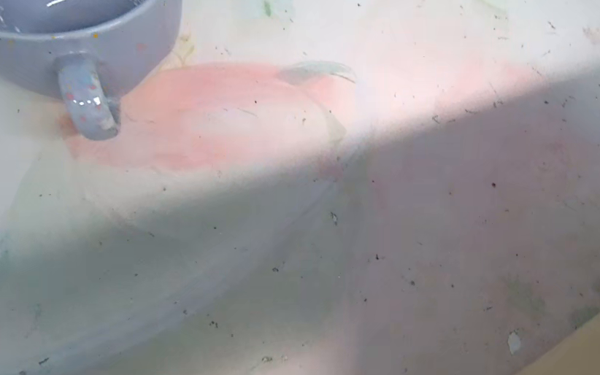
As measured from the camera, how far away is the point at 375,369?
0.912 feet

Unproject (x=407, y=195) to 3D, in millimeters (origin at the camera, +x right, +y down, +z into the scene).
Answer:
(74, 6, 329)

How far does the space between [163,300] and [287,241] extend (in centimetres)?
7.1

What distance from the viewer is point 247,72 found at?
1.210 ft

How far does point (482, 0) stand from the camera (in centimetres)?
41.6

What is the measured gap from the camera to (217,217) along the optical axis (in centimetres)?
32.0

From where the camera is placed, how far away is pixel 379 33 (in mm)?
392

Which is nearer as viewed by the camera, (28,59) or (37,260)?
(28,59)

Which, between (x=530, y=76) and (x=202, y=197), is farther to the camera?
(x=530, y=76)

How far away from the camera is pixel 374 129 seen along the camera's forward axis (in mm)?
352

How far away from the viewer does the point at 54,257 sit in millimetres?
308

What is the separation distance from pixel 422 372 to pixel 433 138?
0.156m

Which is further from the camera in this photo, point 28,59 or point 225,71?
point 225,71

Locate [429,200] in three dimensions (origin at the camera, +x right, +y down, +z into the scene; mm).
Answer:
(89, 9, 327)

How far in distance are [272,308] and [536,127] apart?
0.772 ft

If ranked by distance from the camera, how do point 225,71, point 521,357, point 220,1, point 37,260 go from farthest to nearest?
point 220,1 > point 225,71 > point 37,260 > point 521,357

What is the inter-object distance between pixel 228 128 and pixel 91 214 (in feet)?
0.291

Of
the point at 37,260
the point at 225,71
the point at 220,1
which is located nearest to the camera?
the point at 37,260

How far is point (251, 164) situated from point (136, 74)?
0.252 feet

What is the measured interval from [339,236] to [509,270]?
11.5 centimetres

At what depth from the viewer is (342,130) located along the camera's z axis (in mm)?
350

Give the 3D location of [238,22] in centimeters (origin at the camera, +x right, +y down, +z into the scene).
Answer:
(-3.8, -11.0, 38.8)

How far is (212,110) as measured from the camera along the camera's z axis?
35.3 cm
